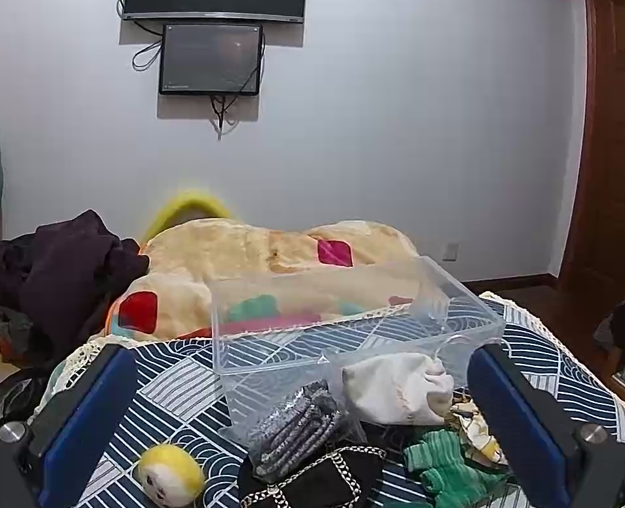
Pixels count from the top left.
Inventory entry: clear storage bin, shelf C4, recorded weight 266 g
**Question:** Checking: how far is the yellow blanket at pixel (271, 250) from my camera right now?
**Answer:** Looking through the camera, the yellow blanket at pixel (271, 250) is about 0.91 m away.

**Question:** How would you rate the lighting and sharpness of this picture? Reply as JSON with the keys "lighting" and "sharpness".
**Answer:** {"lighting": "dim, fairly even indoor light", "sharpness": "somewhat soft, but objects are recognizable"}

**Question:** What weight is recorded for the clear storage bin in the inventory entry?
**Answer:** The recorded weight is 266 g.

**Question:** From the camera's point of view, how much farther is the spot at pixel (272, 243) than the green cloth at pixel (452, 474)?
**Answer:** The extra depth of the spot at pixel (272, 243) over the green cloth at pixel (452, 474) is 0.69 m.

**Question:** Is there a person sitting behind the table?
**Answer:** No, nobody can be seen behind the table.

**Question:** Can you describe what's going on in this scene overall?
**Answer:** A gripper's two blue-padded jaws reach over a table covered with a navy and white patterned cloth, where a clear plastic bin sits among small items such as a white pouch, a black item with a chain, green fabric and a yellow and white ball. Behind the table are a colorful plush blanket and a pile of dark clothing. Screens hang on the plain pale wall at the back, and a brown wooden door stands at the right.

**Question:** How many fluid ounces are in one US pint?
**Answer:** 16 US fluid ounces

